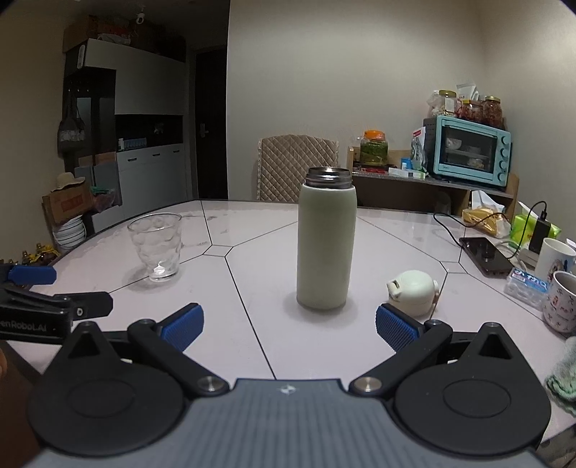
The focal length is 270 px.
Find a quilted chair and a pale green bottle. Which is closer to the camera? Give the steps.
Quilted chair: at (297, 169), depth ≈ 135.5 cm
Pale green bottle: at (325, 241), depth ≈ 28.4 cm
Depths: 28.4 < 135.5
Closer to the camera: pale green bottle
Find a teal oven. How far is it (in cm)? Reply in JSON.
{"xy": [469, 151], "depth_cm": 103.2}
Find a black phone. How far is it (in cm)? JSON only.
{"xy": [486, 255], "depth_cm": 42.3}
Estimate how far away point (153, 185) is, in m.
2.489
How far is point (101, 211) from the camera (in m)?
1.882
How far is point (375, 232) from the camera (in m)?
0.571
